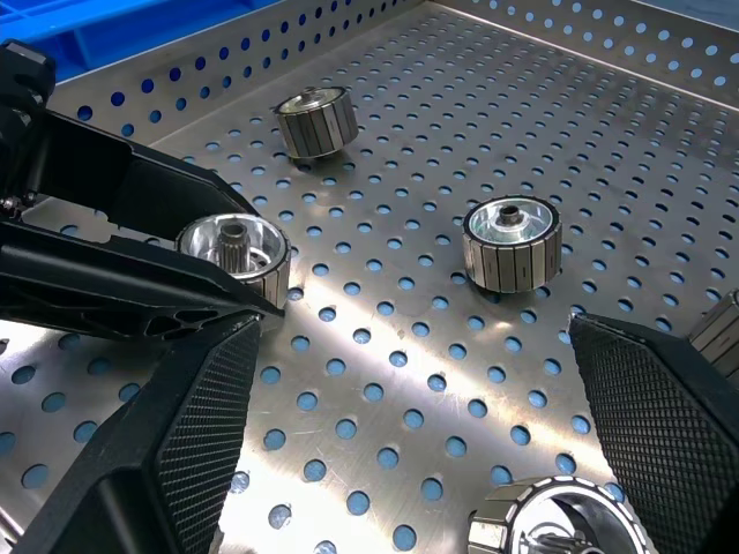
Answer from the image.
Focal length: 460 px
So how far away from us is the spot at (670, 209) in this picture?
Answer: 24 centimeters
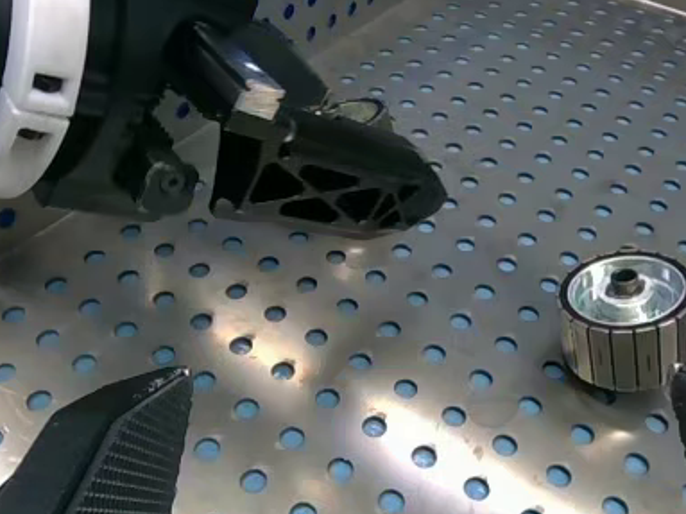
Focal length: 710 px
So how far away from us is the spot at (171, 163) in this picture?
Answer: 16 centimeters
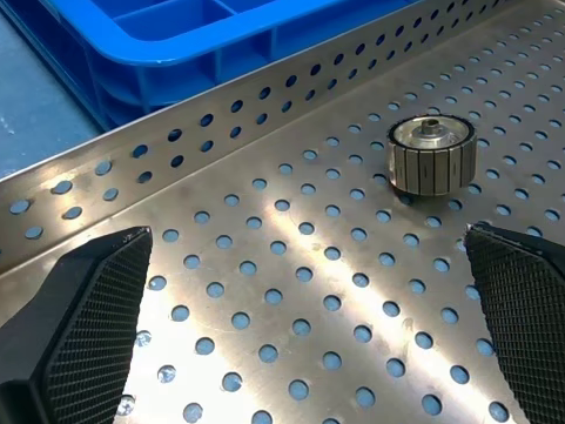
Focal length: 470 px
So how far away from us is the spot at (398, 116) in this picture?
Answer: 25 centimeters
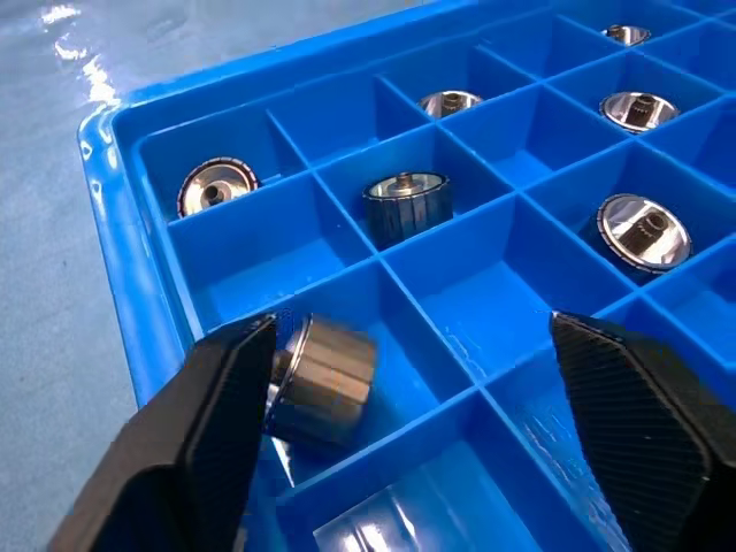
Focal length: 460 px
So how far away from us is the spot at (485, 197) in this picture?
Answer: 17 centimeters
